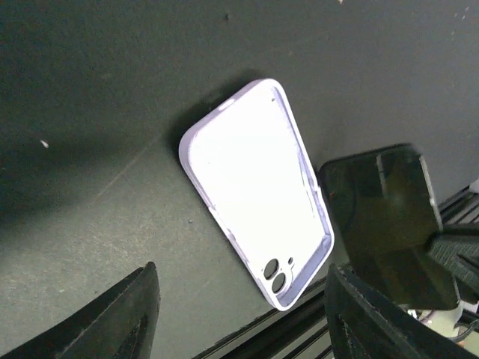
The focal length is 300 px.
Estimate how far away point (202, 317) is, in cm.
17.9
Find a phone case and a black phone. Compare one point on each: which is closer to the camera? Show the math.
Phone case: at (243, 156), depth ≈ 17.2 cm
Black phone: at (379, 201), depth ≈ 20.8 cm
Depths: 17.2 < 20.8
Closer: phone case
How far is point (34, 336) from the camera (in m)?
0.122
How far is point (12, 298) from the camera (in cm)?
11.4
